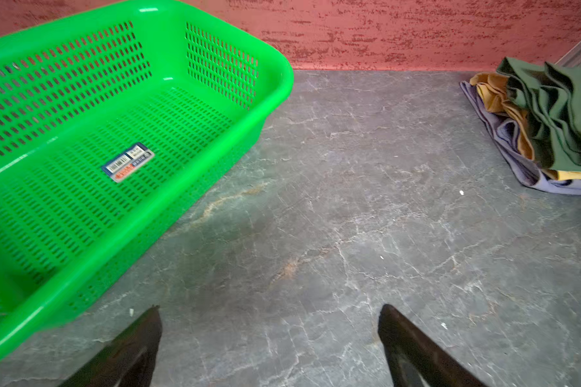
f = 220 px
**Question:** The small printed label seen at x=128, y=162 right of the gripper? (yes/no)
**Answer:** no

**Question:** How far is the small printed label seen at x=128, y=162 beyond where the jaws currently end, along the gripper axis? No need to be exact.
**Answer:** approx. 20 cm

